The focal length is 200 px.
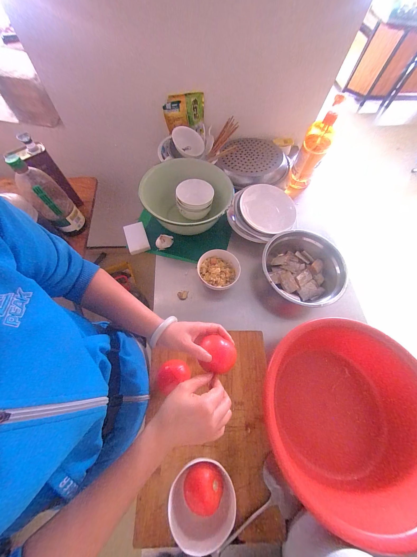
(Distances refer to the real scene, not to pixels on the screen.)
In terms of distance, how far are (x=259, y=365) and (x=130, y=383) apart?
29.2 cm

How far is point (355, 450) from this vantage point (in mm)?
443

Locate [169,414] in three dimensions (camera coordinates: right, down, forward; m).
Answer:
(-0.053, 0.183, 0.276)

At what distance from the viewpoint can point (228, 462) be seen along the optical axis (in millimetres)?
413

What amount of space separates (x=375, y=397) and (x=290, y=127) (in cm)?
118.3

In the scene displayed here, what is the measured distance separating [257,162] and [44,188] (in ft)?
2.240

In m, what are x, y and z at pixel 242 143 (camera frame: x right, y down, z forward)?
(0.136, -0.532, 0.806)

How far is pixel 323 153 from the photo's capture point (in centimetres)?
67.1

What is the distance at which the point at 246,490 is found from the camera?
0.393 meters

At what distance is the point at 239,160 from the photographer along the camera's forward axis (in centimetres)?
75.7

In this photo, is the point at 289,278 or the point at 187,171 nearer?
the point at 289,278

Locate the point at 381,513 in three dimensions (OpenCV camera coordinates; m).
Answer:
(0.292, 0.397, 0.346)

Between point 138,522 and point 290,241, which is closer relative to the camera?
point 138,522

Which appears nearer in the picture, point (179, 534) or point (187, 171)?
point (179, 534)

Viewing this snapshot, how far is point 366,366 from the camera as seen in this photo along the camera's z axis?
502mm

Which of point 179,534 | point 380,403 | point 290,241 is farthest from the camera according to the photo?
point 290,241

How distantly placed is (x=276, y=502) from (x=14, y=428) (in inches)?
18.47

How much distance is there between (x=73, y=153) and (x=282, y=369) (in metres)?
1.111

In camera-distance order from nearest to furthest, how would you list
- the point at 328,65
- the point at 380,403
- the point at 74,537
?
the point at 74,537 < the point at 380,403 < the point at 328,65

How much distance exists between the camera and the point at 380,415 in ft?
1.497

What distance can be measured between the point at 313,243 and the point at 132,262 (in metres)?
1.111

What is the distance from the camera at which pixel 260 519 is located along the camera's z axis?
37.7 cm

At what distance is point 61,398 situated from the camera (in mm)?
201
